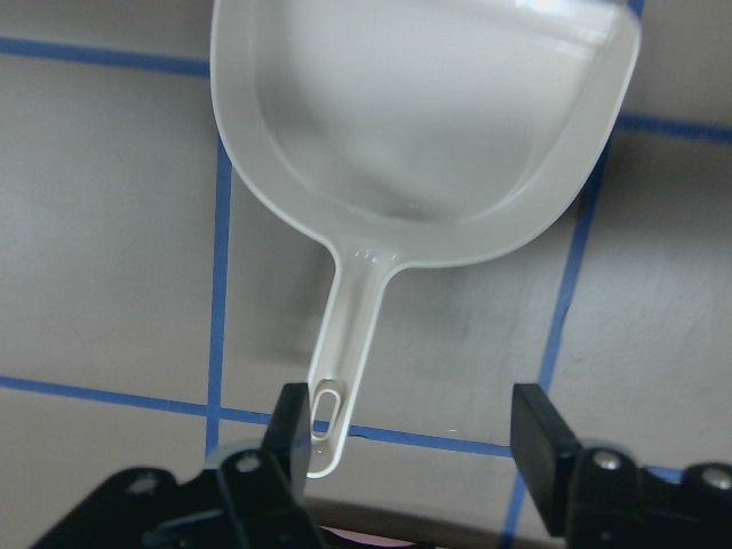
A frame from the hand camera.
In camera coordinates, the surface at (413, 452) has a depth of 40 centimetres.
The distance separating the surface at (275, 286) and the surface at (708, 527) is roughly 30 centimetres.
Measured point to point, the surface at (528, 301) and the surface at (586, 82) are 14 centimetres apart.
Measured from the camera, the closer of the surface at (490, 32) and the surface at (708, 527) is the surface at (708, 527).
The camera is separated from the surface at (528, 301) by 37 centimetres.
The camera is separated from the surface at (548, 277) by 36 centimetres.
